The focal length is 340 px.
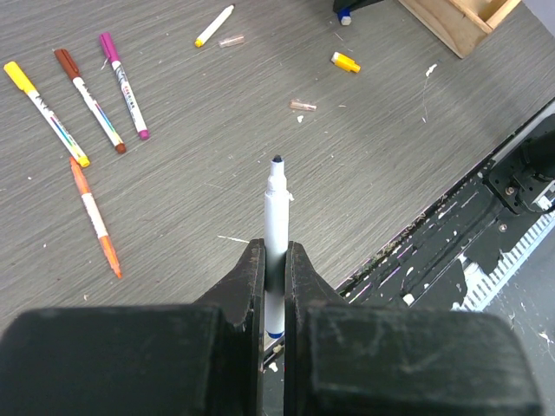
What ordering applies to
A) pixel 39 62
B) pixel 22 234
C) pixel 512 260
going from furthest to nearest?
pixel 512 260 → pixel 39 62 → pixel 22 234

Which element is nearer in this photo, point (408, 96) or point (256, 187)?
point (256, 187)

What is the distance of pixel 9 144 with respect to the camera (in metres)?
0.346

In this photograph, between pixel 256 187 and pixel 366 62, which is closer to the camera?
pixel 256 187

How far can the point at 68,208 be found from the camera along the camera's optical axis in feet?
1.124

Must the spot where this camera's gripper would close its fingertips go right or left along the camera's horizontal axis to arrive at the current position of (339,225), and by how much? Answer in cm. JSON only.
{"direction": "right", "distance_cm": 7.6}

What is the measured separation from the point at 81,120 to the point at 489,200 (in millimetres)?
525

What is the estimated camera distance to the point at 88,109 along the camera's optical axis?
374 mm

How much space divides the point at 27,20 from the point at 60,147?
0.538ft

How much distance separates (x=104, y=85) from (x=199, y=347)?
43.1 cm

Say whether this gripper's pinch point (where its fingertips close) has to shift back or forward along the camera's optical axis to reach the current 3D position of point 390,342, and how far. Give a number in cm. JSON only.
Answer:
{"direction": "back", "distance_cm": 11.8}

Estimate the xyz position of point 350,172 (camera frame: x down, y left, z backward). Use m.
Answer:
(-0.047, -0.092, -0.429)

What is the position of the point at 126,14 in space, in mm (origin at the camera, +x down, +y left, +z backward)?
(-242, 188, -416)

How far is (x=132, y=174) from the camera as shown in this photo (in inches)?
14.43

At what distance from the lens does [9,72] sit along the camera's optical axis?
356 mm

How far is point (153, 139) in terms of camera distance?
1.253 feet

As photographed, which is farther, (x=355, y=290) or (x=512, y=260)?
(x=512, y=260)

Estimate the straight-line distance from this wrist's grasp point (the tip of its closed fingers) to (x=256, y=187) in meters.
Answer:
0.250

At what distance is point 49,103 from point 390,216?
1.359ft

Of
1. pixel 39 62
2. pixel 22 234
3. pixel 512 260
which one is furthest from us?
pixel 512 260

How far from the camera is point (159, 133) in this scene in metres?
0.386

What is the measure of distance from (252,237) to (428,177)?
0.255m

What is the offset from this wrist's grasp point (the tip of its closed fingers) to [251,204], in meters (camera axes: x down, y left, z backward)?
(-0.023, 0.028, -0.239)

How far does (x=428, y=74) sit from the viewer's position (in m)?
0.504

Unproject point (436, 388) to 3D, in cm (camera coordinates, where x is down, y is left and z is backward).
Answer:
(1.6, -1.4, -2.9)

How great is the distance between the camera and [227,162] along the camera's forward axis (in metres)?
0.395

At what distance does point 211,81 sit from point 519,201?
17.59 inches
